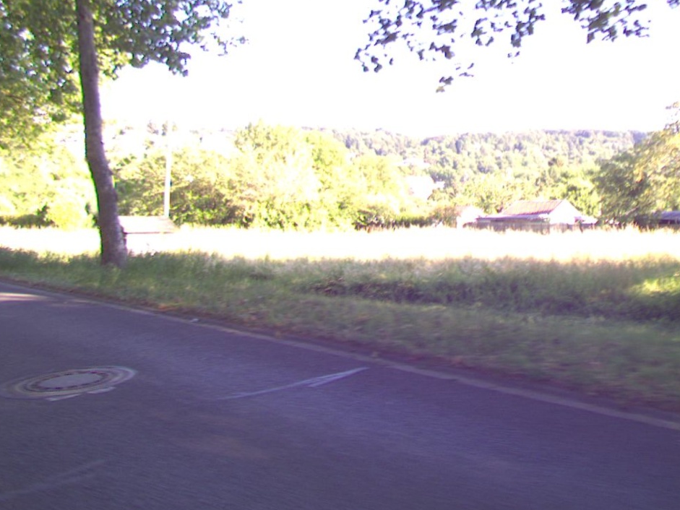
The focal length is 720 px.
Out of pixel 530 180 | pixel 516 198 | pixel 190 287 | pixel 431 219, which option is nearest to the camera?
pixel 190 287

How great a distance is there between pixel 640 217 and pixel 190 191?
1469 inches

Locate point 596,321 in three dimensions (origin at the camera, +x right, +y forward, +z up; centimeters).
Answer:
(548, 1491, -140)

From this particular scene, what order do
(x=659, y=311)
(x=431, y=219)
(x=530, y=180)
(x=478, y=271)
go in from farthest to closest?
(x=530, y=180), (x=431, y=219), (x=478, y=271), (x=659, y=311)

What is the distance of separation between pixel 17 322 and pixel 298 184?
5156 centimetres

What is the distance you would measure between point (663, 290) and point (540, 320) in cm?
312

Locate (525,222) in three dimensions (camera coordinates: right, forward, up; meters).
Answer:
(14.48, 54.82, 2.45)

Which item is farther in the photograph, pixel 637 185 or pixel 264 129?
pixel 264 129

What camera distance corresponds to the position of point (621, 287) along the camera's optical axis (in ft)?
55.9

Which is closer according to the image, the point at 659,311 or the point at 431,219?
the point at 659,311

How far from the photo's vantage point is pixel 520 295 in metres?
17.8

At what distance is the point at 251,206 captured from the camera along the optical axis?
58161mm

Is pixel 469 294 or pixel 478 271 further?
pixel 478 271

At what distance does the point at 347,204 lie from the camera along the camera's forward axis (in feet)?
207

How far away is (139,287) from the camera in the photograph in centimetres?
1250

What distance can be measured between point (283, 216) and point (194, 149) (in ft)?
37.7

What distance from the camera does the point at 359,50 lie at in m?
10.1

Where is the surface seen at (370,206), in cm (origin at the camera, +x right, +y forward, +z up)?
(268, 6193, 399)

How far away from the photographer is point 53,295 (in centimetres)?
1306

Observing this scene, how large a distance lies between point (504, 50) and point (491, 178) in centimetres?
6107

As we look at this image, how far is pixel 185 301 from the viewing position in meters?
10.4

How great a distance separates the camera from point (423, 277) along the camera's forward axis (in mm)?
20032

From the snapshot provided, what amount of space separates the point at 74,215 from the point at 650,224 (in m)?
45.5
